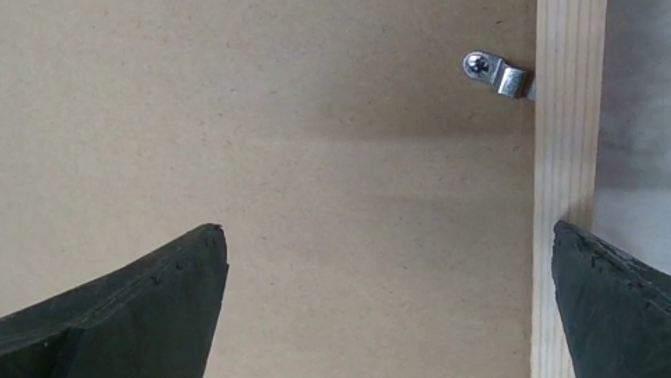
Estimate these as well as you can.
Question: How far across, left or right, is the metal clip from the jaws? [metres] Answer in JSON. Count right as positive.
Answer: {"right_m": 0.026}

Question: Depth estimate for the metal clip, please. [metres] Answer in JSON.
Answer: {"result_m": 0.153}

